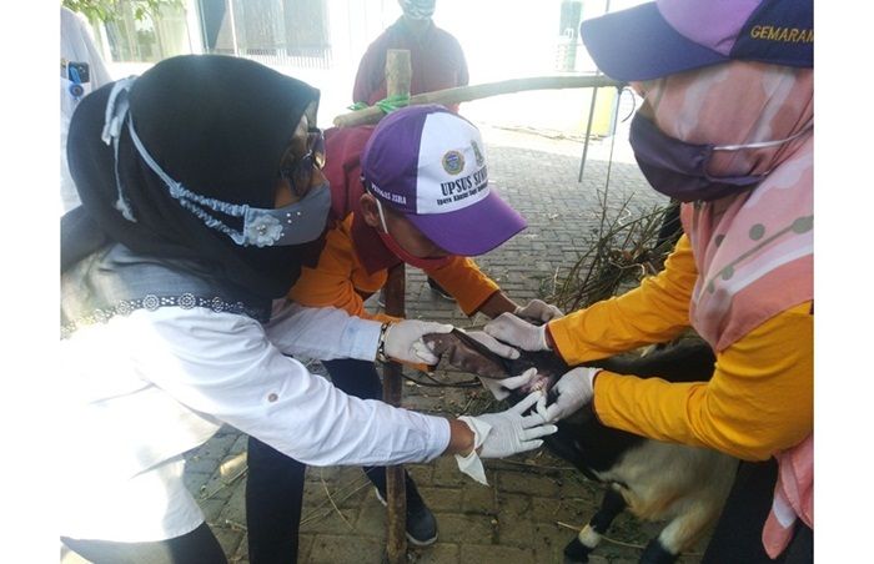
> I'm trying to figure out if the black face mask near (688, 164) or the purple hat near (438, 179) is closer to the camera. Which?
The black face mask is closer.
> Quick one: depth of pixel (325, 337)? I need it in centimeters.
Roughly 103.7 cm from the viewpoint.
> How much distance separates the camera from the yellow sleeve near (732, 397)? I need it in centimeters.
72.4 cm, roughly.
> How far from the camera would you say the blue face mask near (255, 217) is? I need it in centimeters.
Estimated at 72.0 cm.
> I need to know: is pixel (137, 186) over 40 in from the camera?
no
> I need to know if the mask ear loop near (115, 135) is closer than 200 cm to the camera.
yes
